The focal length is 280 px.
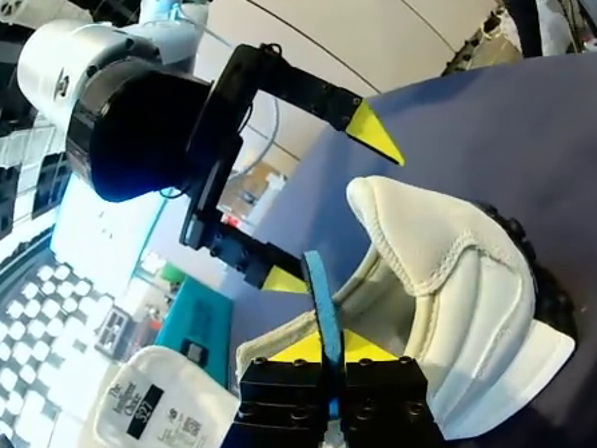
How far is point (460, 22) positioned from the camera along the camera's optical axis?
5.588ft

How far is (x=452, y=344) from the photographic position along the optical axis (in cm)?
7.5

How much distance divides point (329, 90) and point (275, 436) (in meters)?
0.15

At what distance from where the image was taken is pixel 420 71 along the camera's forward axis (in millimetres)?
1914

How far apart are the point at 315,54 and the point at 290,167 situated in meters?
0.92

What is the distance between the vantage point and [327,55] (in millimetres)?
1832

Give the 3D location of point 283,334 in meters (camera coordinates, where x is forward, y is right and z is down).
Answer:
(0.136, -0.008, 0.056)

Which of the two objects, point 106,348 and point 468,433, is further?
point 106,348

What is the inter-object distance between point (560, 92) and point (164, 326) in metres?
0.68

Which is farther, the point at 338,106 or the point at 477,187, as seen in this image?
the point at 477,187

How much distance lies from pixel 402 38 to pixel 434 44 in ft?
1.01

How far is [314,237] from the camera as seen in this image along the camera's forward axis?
1.519 feet

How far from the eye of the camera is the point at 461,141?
24.7cm

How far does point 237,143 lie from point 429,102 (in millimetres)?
329

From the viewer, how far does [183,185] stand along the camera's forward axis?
16.6 centimetres

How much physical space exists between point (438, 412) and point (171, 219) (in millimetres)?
2601

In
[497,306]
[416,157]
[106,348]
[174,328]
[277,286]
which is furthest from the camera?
[106,348]

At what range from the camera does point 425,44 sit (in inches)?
71.48

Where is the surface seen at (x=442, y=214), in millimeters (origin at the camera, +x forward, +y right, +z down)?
(81, 46, -3)

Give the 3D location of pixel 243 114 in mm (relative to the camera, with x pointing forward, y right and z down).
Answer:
(149, -32, -61)

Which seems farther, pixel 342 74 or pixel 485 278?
pixel 342 74

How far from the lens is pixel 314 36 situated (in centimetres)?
176.6

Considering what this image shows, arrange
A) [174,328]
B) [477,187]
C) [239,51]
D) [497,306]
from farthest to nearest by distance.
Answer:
1. [174,328]
2. [477,187]
3. [239,51]
4. [497,306]
